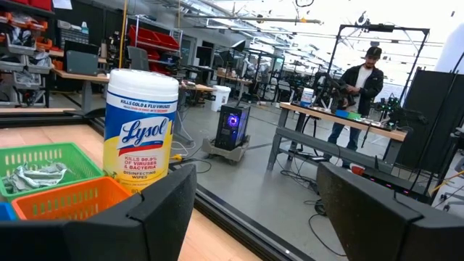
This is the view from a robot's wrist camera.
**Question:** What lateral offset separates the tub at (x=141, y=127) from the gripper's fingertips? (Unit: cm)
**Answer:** Left by 14.3 cm.

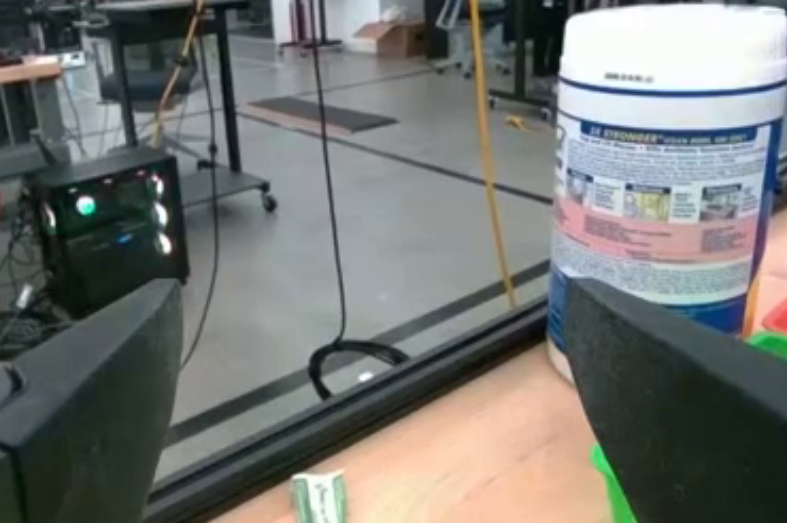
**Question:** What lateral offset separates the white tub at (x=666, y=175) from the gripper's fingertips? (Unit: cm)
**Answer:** Right by 15.5 cm.

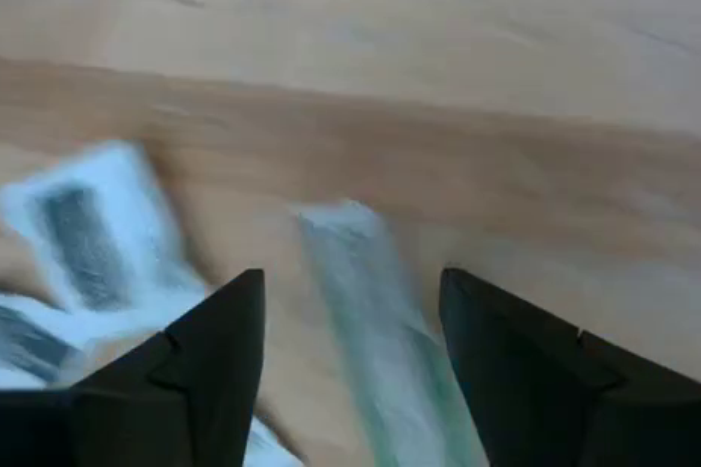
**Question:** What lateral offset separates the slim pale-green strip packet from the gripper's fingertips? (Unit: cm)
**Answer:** Right by 0.9 cm.

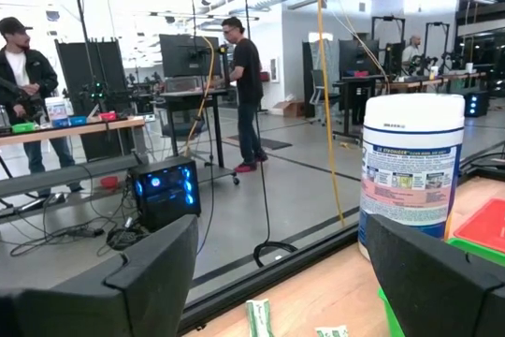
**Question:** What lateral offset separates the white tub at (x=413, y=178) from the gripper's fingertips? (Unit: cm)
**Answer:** Right by 15.9 cm.

